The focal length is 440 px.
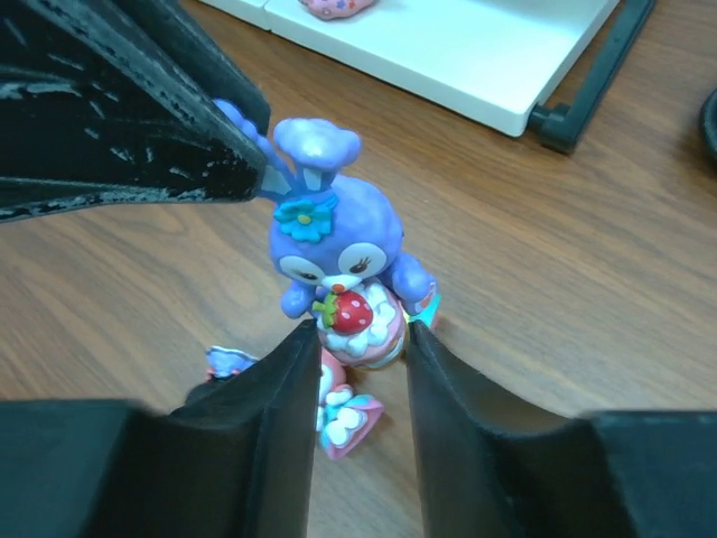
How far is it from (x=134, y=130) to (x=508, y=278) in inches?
8.87

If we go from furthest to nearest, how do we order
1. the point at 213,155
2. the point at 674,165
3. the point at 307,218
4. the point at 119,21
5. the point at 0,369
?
the point at 0,369, the point at 674,165, the point at 307,218, the point at 213,155, the point at 119,21

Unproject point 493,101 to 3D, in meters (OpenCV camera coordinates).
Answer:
(0.079, -0.110, 0.275)

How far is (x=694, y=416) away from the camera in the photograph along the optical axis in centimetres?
3.4

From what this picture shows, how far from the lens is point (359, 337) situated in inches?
4.91

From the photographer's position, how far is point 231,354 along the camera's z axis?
242mm

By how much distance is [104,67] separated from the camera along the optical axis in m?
0.063

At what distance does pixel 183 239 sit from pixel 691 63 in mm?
368

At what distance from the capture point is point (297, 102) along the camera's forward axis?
33.9cm

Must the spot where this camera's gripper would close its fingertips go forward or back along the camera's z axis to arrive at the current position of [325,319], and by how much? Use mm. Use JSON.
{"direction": "back", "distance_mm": 25}

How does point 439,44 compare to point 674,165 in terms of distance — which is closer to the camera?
point 674,165

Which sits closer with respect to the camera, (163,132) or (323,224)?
(163,132)

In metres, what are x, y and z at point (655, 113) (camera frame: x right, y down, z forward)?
(0.188, -0.106, 0.284)

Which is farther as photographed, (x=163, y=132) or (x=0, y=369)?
(x=0, y=369)

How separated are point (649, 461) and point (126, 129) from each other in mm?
82

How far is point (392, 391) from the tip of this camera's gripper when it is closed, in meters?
0.110

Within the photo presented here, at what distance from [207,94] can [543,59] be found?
0.878 ft

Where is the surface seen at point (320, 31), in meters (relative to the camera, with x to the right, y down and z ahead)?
(-0.035, -0.182, 0.326)

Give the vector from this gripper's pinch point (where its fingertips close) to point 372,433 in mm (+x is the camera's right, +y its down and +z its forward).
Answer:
(4, 68, 92)

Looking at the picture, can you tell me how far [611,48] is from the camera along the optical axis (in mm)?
243

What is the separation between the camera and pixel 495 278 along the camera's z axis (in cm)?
26.2

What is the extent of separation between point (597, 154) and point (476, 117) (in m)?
0.081

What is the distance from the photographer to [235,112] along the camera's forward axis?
83 millimetres

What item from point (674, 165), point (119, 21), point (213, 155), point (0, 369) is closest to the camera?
point (119, 21)

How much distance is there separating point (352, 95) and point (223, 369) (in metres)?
0.219

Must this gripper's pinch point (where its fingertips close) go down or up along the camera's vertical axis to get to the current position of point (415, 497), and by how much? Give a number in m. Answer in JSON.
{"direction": "down", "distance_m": 0.096}

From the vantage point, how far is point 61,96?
0.065 m
